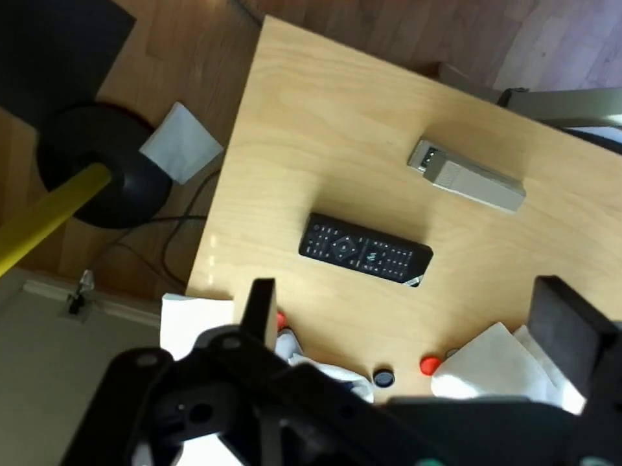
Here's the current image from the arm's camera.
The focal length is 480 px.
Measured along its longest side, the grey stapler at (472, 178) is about 0.137 m.
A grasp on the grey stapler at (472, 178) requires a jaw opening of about 0.038 m.
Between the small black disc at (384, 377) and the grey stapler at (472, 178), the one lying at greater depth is the small black disc.
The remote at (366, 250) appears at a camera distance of 0.570 m.
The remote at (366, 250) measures 0.055 m across.
